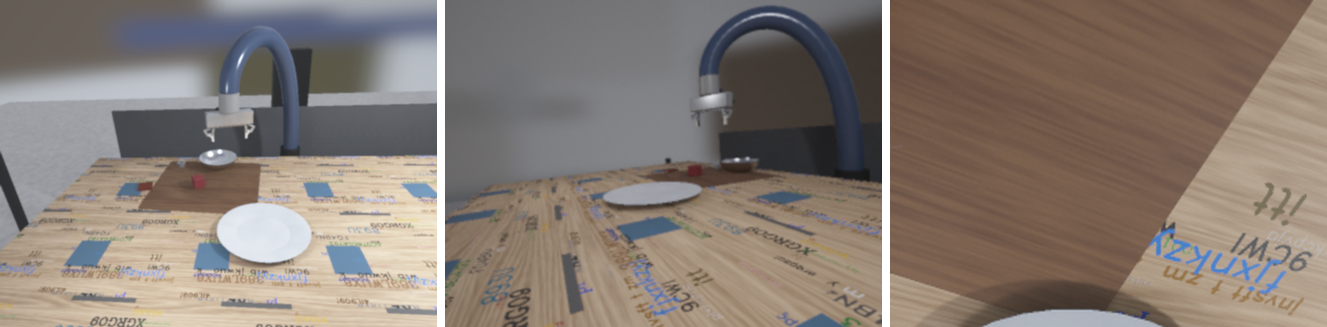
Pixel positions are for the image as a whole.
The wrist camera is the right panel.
Looking at the point at (x=1216, y=295) and the point at (x=1157, y=165), what sits nearer the lens is the point at (x=1157, y=165).
The distance between the camera and the point at (x=981, y=222) comes out to 299 mm.
The distance between the lens and the point at (x=1316, y=74) is 274 mm.
From the viewpoint of this photo, the point at (x=1063, y=119) is 271 mm away.
As the crow flies, the point at (x=1316, y=74) to the point at (x=1063, y=119) is 141 mm.
The Euclidean distance from the point at (x=1263, y=60) to the point at (x=1216, y=295) measures 171 mm.
